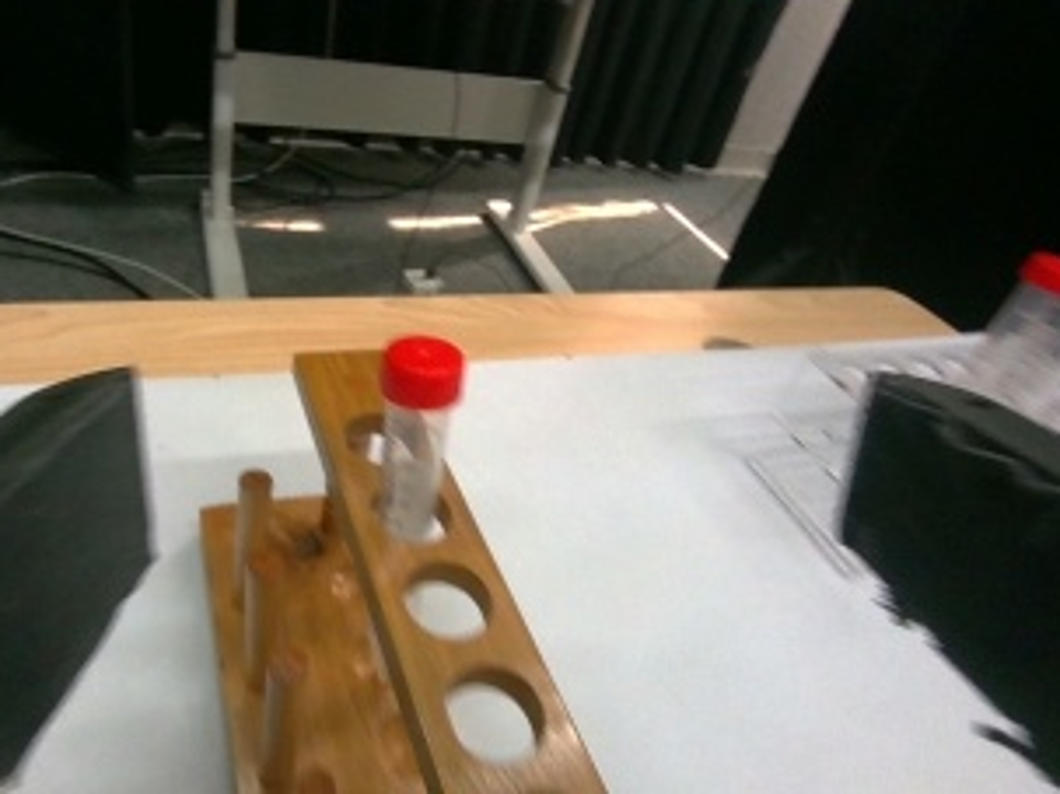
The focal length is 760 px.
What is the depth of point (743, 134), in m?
2.684
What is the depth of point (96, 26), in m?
1.383
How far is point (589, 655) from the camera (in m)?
0.286
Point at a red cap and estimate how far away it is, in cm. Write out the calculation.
Position in the image: (421, 358)
Edge pixels: (383, 372), (463, 372)
Size in the image = 463 - 383 = 80 px
True size: about 2.0 cm
Depth = focal length * true size / size in the image = 760 * 2.0 / 80 = 19.0 cm
